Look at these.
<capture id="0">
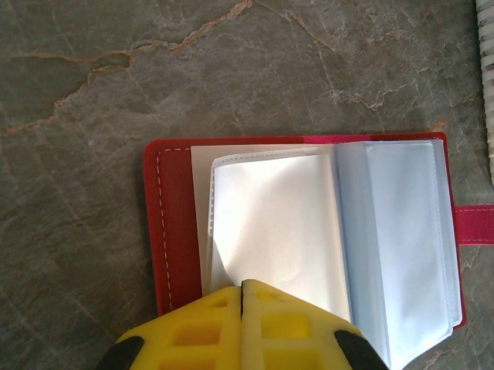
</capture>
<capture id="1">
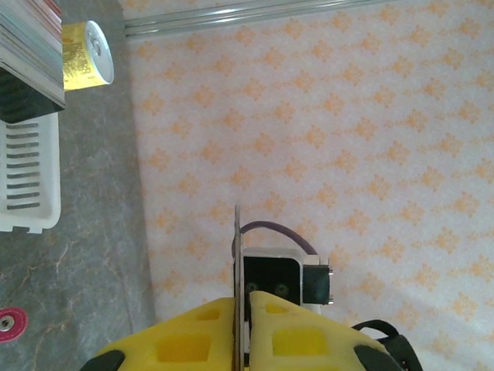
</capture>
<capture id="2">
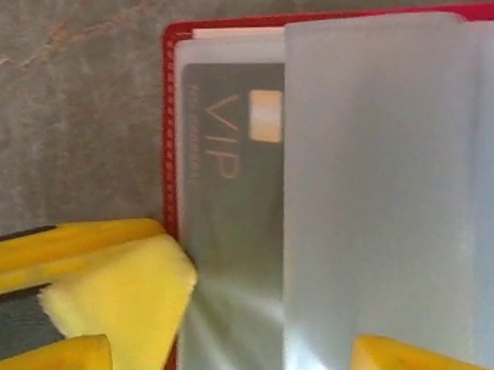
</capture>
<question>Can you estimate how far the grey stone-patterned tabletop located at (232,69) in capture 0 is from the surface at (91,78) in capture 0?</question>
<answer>4.6cm or so.</answer>
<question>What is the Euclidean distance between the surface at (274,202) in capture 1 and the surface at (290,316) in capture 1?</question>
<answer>My estimate is 68.6cm.</answer>
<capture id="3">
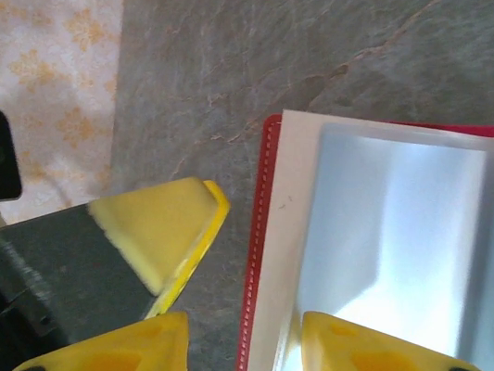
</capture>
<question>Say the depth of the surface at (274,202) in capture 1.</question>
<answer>That's 75.9cm.</answer>
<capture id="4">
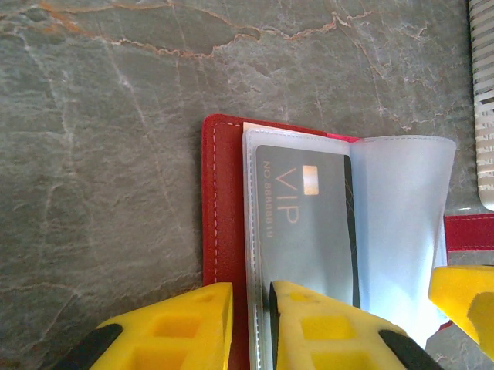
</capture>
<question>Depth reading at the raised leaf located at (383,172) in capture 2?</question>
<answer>Approximately 9.7cm.</answer>
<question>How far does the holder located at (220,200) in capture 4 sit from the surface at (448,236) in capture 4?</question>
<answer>~13.9cm</answer>
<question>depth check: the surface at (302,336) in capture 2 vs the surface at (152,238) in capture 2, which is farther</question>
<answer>the surface at (152,238) in capture 2</answer>
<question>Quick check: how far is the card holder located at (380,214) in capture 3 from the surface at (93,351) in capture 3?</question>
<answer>The distance is about 7.8cm.</answer>
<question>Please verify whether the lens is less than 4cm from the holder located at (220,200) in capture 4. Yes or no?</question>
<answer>No.</answer>
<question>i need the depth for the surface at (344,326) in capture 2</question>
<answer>Estimated at 10.5cm.</answer>
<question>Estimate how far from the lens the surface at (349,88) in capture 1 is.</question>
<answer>Estimated at 80.2cm.</answer>
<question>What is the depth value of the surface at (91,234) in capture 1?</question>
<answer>44.3cm from the camera.</answer>
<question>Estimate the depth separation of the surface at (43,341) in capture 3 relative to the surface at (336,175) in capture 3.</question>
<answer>3.0cm more distance.</answer>
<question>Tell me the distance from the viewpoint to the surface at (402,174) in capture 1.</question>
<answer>It's roughly 76.7cm from the lens.</answer>
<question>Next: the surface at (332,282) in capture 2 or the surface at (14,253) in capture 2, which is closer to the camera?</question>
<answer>The surface at (332,282) in capture 2 sits closer.</answer>
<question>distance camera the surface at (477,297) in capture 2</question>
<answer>The camera is 9.6cm from the surface at (477,297) in capture 2.</answer>
